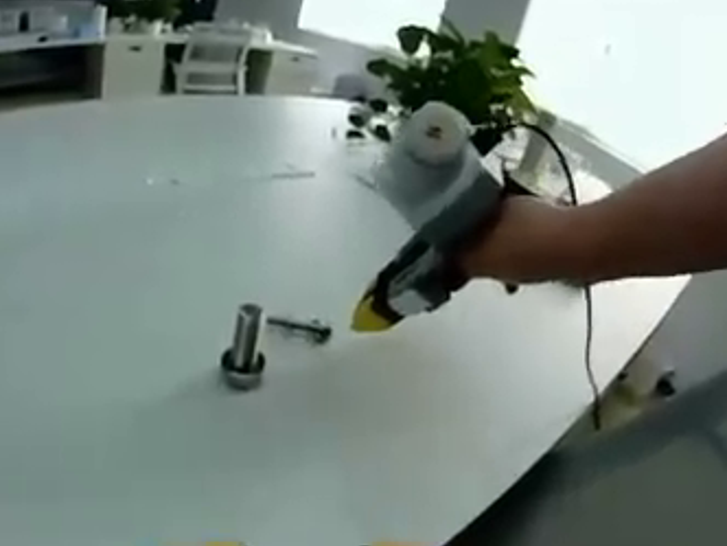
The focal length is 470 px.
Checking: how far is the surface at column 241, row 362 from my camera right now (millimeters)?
346

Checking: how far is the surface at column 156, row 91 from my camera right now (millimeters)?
2833

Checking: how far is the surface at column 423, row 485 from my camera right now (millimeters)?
324

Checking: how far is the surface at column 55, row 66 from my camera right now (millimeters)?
3946

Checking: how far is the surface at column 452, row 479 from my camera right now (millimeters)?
336

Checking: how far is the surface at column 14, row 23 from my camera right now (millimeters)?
3605

